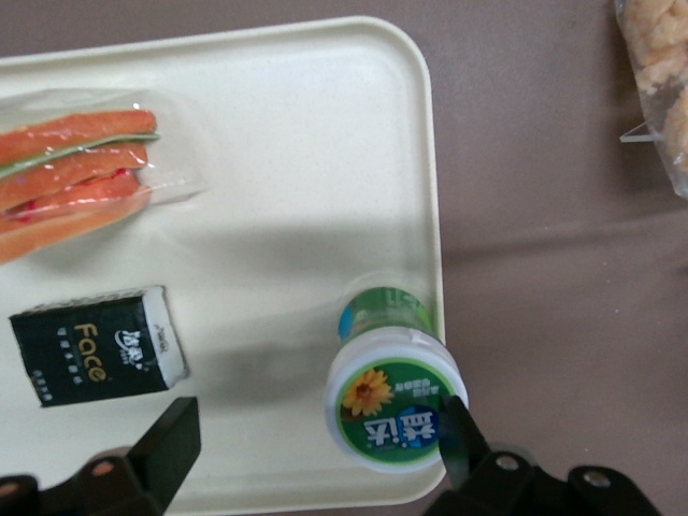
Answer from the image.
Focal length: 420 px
Looking at this frame, how far are the fingertips from the green gum at column 393, row 402? No need to be exact.
1 inch
